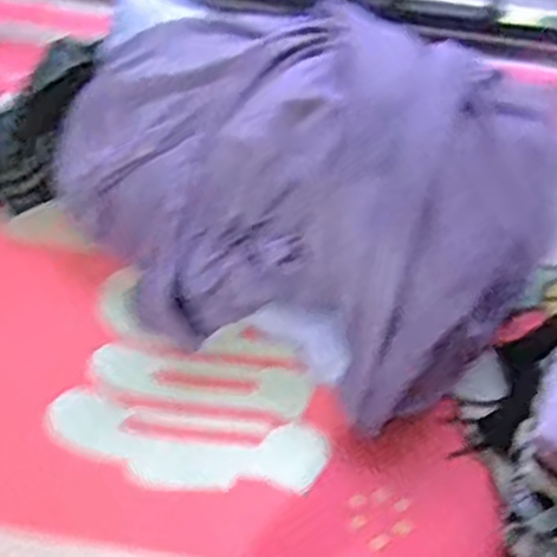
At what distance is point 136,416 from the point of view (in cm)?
84.6

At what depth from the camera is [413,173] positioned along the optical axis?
0.765 metres

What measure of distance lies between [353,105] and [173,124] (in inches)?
8.60

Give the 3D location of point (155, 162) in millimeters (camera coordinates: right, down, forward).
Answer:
(-129, -122, 886)

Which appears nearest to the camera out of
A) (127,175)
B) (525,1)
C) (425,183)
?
(425,183)

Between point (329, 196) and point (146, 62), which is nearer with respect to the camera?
point (329, 196)

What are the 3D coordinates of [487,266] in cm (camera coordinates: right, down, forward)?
(19.9, -1.2, 76.6)

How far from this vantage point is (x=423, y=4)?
3.519ft

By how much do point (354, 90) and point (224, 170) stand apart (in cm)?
14.5

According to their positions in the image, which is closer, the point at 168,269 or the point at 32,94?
the point at 168,269

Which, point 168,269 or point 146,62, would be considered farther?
point 146,62

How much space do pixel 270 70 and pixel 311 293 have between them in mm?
244

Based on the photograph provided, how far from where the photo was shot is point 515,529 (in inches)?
28.11

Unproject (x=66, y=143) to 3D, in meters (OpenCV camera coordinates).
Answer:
(-0.239, -0.152, 0.960)

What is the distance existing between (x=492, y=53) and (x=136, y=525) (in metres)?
0.753

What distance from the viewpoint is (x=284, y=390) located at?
840 millimetres

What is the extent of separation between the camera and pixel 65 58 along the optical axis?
0.966 meters

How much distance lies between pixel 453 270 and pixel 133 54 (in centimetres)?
46.2

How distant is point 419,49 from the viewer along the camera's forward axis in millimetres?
839

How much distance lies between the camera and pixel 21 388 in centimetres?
96.1

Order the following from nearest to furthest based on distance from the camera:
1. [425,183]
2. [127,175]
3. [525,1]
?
[425,183] → [127,175] → [525,1]

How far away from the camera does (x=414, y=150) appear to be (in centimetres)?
76.5

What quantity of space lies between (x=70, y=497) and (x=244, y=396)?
10.78 inches
